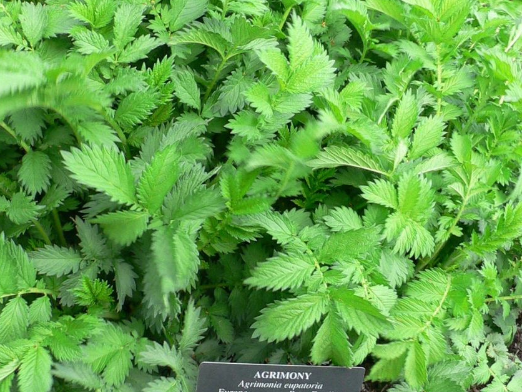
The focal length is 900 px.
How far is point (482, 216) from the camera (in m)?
0.811
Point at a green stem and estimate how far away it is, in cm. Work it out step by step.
Position in the image: (449, 232)
Edges: (419, 271), (471, 181)
Apparent size = sqrt((471 - 419)^2 + (271 - 181)^2) = 104 px
Actual size: about 9.5 cm
Distance from the camera = focal length * actual size / apparent size = 900 * 9.5 / 104 = 82.2 cm
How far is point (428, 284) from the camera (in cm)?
77.1
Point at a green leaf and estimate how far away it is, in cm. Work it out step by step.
Position in the image: (346, 159)
Edges: (310, 160), (387, 172)
Apparent size = sqrt((387 - 310)^2 + (172 - 160)^2) = 78 px
Actual size: about 6.4 cm
Distance from the camera = focal length * actual size / apparent size = 900 * 6.4 / 78 = 73.8 cm
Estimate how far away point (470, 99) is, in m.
0.849
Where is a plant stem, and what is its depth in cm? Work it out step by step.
Position in the image: (215, 78)
Edges: (203, 102), (226, 57)
Apparent size = sqrt((226 - 203)^2 + (102 - 57)^2) = 51 px
Actual size: about 4.5 cm
Distance from the camera = focal length * actual size / apparent size = 900 * 4.5 / 51 = 79.4 cm
